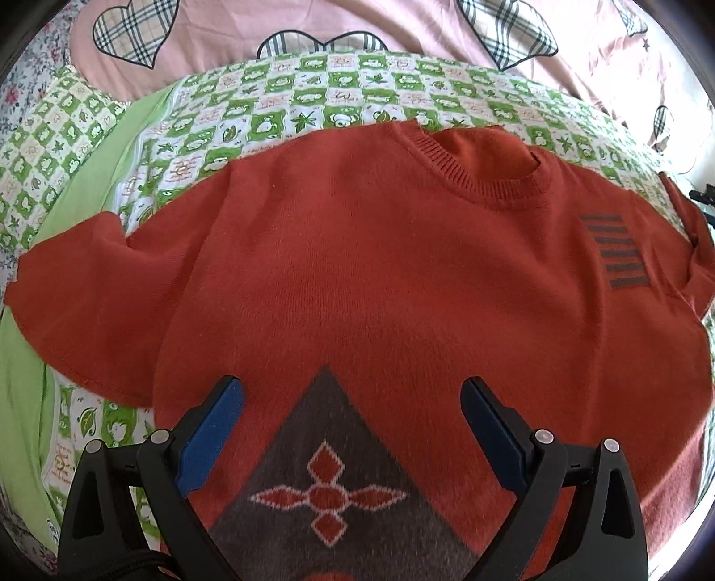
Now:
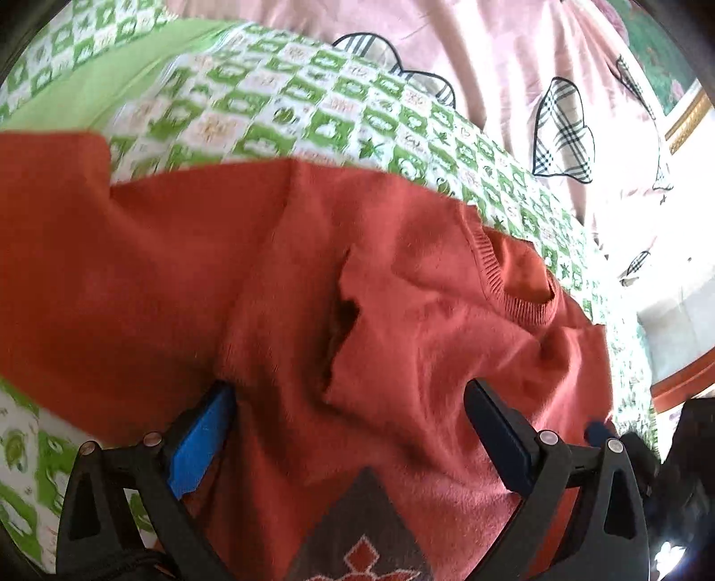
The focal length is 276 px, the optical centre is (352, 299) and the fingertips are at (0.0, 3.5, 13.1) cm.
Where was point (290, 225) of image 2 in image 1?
[232, 205]
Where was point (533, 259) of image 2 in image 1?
[502, 138]
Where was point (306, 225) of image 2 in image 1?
[245, 199]
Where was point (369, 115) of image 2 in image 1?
[299, 96]
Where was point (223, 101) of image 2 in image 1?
[183, 147]
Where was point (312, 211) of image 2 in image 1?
[251, 190]
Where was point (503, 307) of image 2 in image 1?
[479, 193]
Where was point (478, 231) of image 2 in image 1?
[420, 136]
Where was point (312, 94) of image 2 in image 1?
[246, 106]
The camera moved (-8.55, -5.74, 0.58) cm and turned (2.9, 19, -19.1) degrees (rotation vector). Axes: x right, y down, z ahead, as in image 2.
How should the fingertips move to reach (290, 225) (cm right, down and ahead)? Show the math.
Same point in image 1: (232, 205)
Lens distortion: too large to triangulate
Estimated depth ≈ 14.8 cm
Right of the camera ≈ -3.5 cm
Down from the camera ≈ -4.1 cm
From the fingertips = (right, down, depth) − fingertips = (-3.5, -4.1, 14.8) − (0.0, 3.5, 13.1) = (-3.5, -7.6, 1.7) cm
Would the fingertips close on that exact spot? no
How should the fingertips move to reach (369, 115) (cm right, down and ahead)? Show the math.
Same point in image 1: (299, 96)
Lens distortion: large, but it mostly cancels out here
Corrected for the turn = (299, 96) rotated by (-2.9, -19, 19.1) degrees = (275, 80)
Disparity in x = 275 − 369 = -94 px
Pixels from centre = 275 − 352 = -77 px
Depth = (focal length × move right − pixels from centre × move ahead) ÷ disparity = (276 × (-8.55) − (-77) × 0.58) ÷ (-94) = (-2359.8 − (-44.66)) ÷ (-94) = -2315.14 ÷ (-94) = 24.6 cm
Right of the camera ≈ 1.8 cm
Down from the camera ≈ -19.5 cm
From the fingertips = (right, down, depth) − fingertips = (1.8, -19.5, 24.6) − (0.0, 3.5, 13.1) = (1.8, -23.0, 11.5) cm
Would the fingertips close on that exact spot? no
